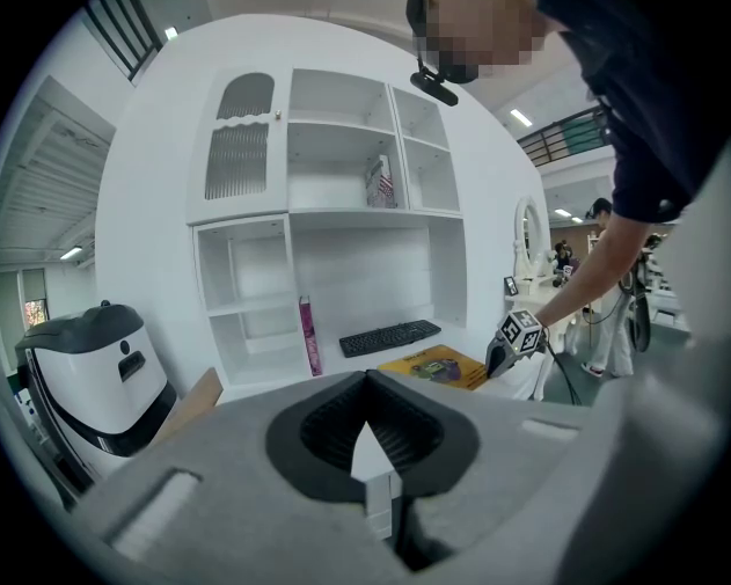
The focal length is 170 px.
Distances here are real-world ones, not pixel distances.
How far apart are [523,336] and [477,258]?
2.878 ft

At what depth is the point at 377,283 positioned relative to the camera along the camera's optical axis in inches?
33.54

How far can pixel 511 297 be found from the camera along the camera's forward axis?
1134 mm

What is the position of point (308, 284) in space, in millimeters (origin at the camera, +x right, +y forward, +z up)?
(-255, 763, 36)

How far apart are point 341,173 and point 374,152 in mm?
177

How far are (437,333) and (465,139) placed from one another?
1317mm

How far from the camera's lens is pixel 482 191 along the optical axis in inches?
38.07

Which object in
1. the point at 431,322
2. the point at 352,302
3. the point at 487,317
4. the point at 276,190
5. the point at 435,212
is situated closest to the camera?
the point at 276,190

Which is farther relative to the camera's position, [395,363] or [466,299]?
[466,299]

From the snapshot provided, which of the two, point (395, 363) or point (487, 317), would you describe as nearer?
point (395, 363)

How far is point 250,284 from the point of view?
0.66 m

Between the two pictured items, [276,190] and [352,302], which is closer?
[276,190]

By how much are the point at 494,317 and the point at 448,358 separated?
3.077 feet

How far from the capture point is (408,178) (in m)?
0.55

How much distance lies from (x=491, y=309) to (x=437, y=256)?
0.70 metres

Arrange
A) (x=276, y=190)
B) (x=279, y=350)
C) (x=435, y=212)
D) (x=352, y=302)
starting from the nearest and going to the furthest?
(x=276, y=190) → (x=435, y=212) → (x=279, y=350) → (x=352, y=302)

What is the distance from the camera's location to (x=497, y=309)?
1164 millimetres

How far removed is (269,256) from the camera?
26.48 inches

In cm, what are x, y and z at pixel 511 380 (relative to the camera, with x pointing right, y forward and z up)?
(40.2, 37.0, -24.7)

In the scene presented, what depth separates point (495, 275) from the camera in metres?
1.10

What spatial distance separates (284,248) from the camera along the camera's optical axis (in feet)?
2.26

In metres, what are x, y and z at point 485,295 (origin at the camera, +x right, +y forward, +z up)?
(0.847, 1.086, -0.028)

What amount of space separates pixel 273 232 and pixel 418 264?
71.2 cm
